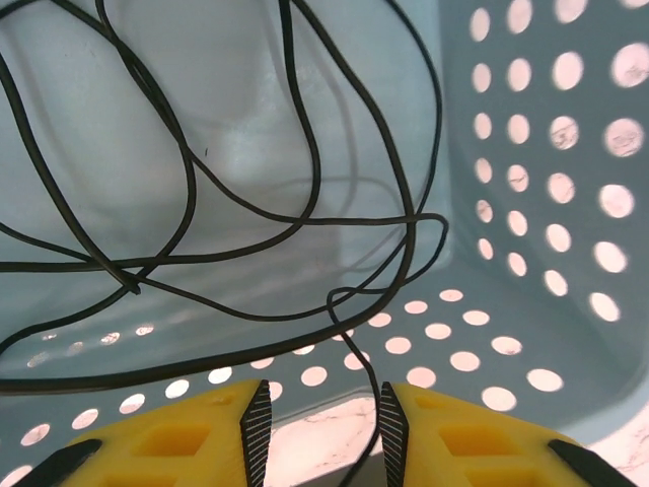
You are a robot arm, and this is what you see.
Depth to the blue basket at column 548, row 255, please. It's about 0.119 m away.
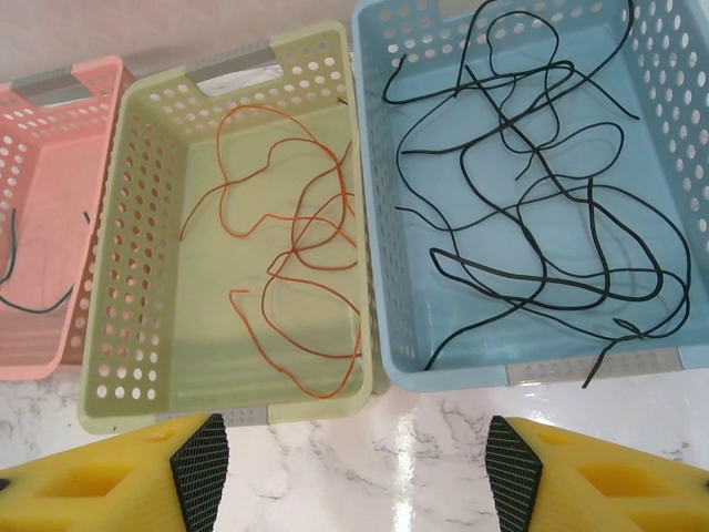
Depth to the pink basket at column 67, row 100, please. It's about 0.452 m away.
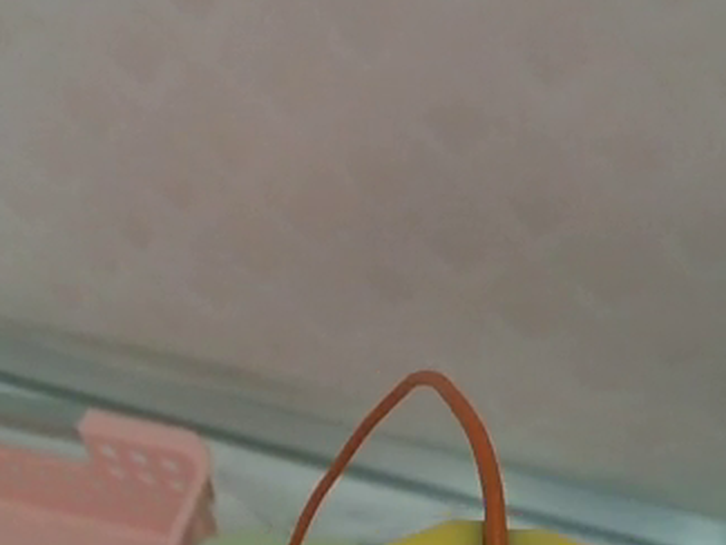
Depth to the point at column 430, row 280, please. It's about 0.380 m away.
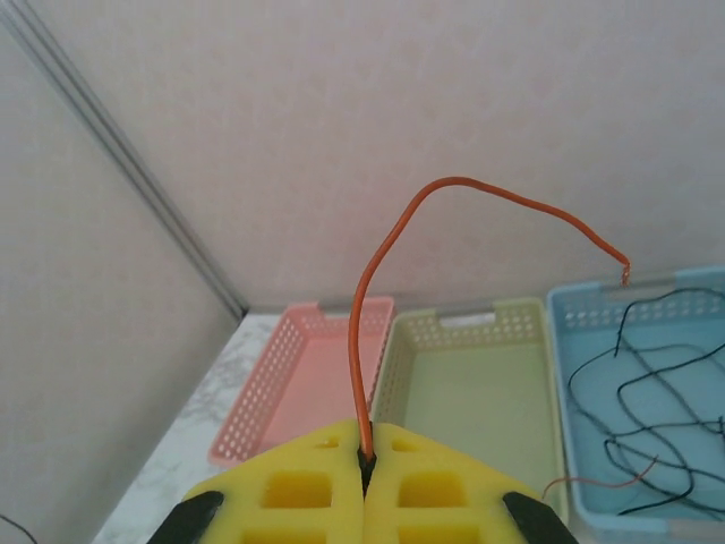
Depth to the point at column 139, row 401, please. It's about 0.815 m away.
